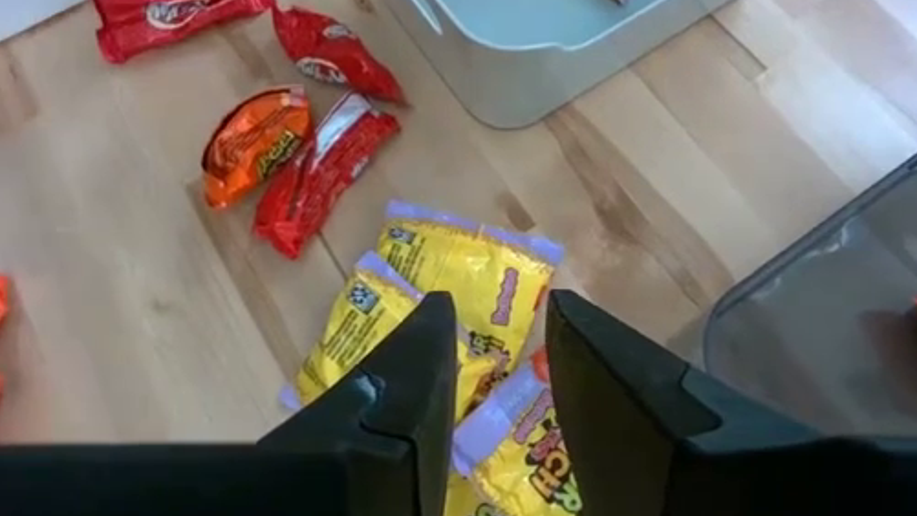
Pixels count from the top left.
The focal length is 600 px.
Query: What's the physical length of the orange candy packet at (260, 134)? Roughly is fine.
Result: Around 6 centimetres, longest side.
Query: How wide do my fingers need to spread to hold the orange candy packet at (260, 134)? Roughly is fine.
Result: 3 centimetres or so.
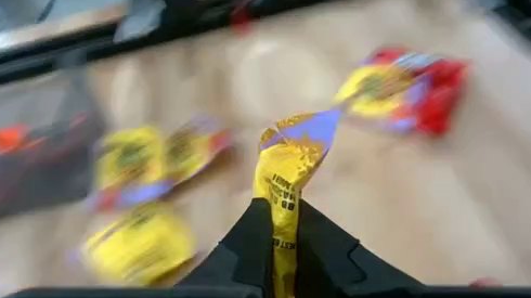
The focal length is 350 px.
Query: How wide do my fingers need to spread to hold the yellow packet at (142, 246)? Roughly is fine.
Result: 7 centimetres or so.
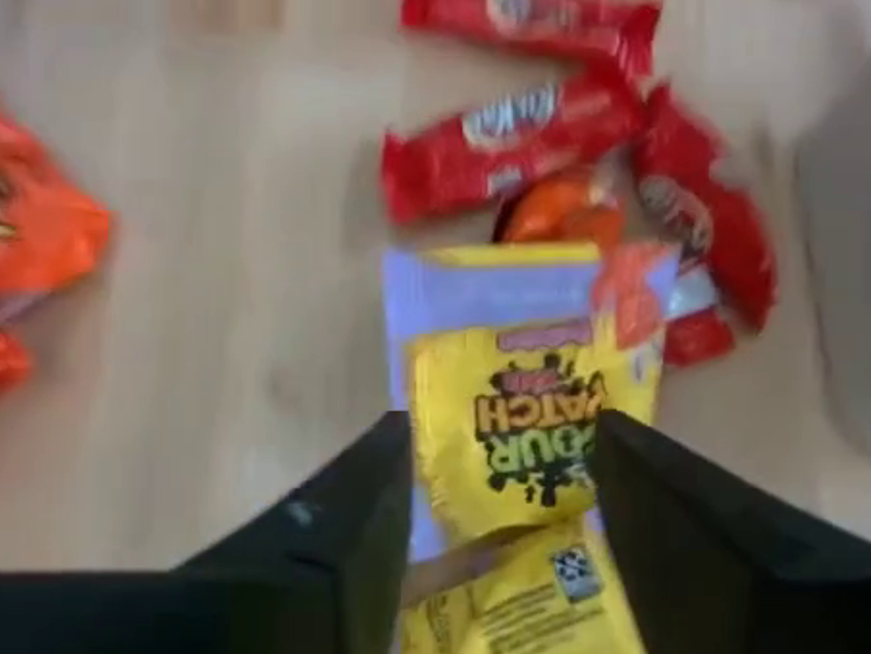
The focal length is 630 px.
Query: How wide do my fingers need to spread to hold the red packet at (550, 128)? Roughly is fine.
Result: 3 centimetres or so.
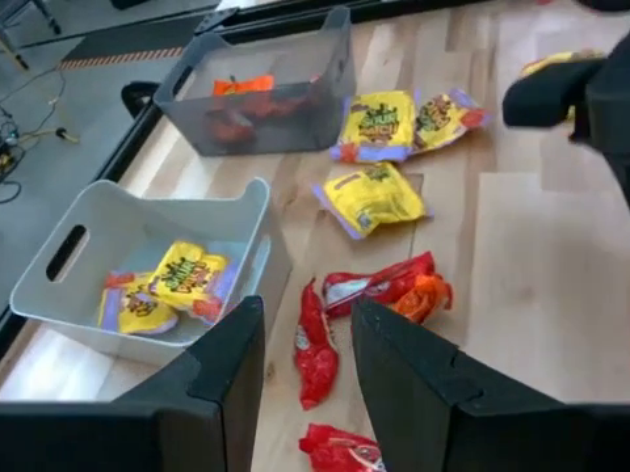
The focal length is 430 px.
Query: How wide do my fingers need to spread to hold the packet at (369, 197)? Roughly is fine.
Result: 7 centimetres or so.
